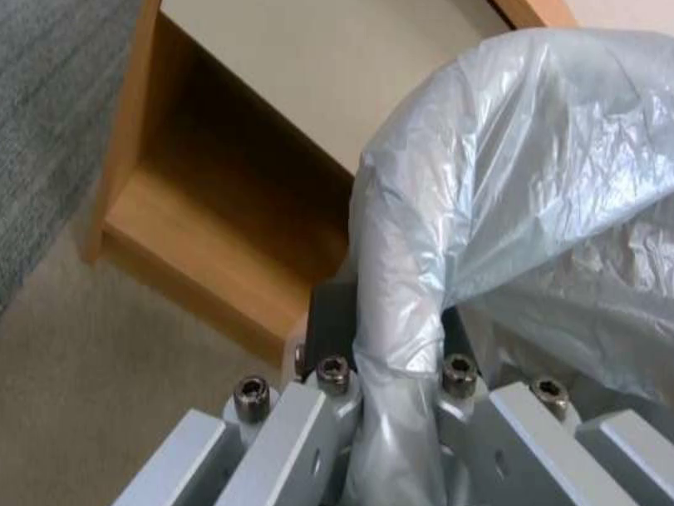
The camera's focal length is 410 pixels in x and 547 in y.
Q1. Is point [101, 3] further back in the scene than point [83, 282]?
A1. Yes

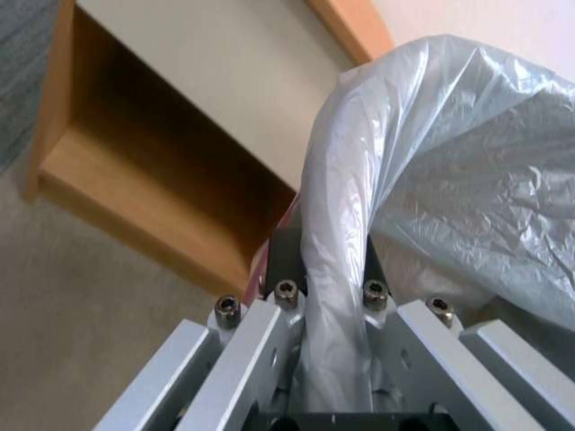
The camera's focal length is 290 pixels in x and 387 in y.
Q2. Is point [172, 116] further back in the scene than point [224, 40]?
A2. Yes

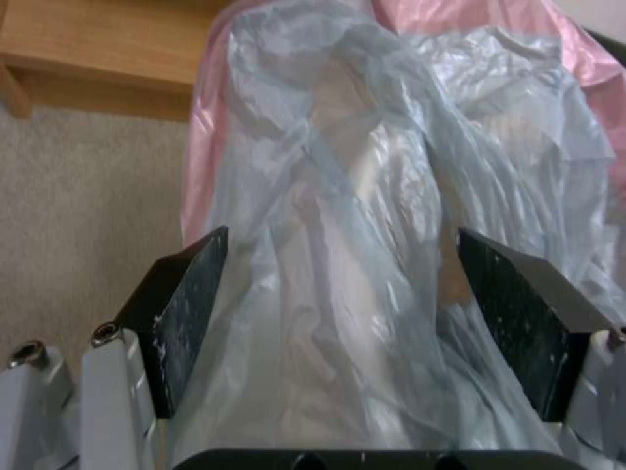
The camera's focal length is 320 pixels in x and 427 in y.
Q3. Is point [145, 170] further back in the scene than point [21, 237]?
A3. Yes

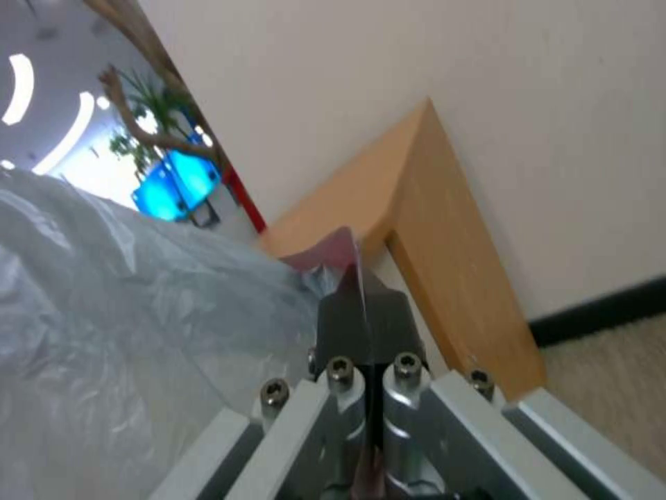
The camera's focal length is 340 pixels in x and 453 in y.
Q4. Is point [292, 155] further back in the scene than point [639, 122]?
A4. Yes

